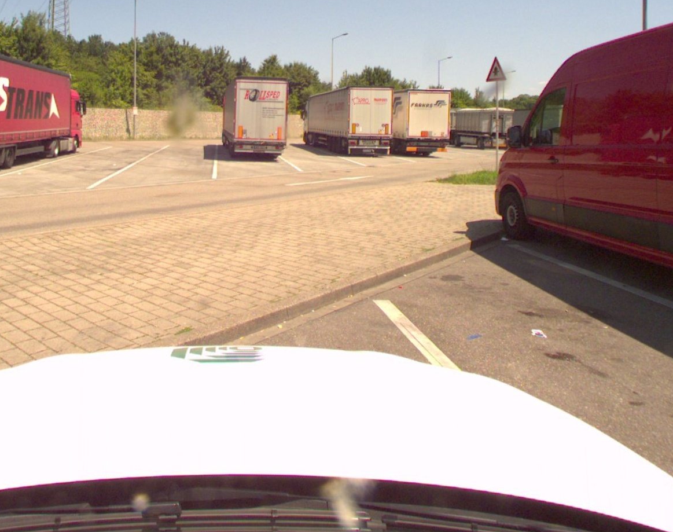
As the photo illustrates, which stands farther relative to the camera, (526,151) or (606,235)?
(526,151)

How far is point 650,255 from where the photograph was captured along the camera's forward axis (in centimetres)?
616

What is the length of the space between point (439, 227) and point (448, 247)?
136 cm

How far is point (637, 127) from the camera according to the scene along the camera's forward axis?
6116 mm

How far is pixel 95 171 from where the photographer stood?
1894cm

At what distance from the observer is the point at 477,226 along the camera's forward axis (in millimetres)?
9268

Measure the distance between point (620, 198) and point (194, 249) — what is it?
459 cm

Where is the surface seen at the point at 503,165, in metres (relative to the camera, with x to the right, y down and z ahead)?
(2.39, -1.53, 9.10)

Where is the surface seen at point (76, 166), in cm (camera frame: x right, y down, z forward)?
(-1022, -358, 2030)

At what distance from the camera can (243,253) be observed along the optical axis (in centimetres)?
669

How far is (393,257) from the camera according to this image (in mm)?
6927

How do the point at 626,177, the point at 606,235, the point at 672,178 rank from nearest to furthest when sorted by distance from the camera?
1. the point at 672,178
2. the point at 626,177
3. the point at 606,235

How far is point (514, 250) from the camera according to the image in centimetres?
805

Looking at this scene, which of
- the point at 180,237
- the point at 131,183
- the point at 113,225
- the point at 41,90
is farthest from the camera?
the point at 41,90

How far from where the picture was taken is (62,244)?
256 inches

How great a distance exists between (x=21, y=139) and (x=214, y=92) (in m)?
39.0

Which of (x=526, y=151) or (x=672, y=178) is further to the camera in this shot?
(x=526, y=151)

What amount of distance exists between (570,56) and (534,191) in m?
1.82

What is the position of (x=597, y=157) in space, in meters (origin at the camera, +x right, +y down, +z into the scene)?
(2.70, -1.21, 6.73)

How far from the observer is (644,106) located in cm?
598

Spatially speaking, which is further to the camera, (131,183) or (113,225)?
(131,183)

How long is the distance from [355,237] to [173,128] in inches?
1771

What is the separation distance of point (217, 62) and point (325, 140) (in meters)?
22.6
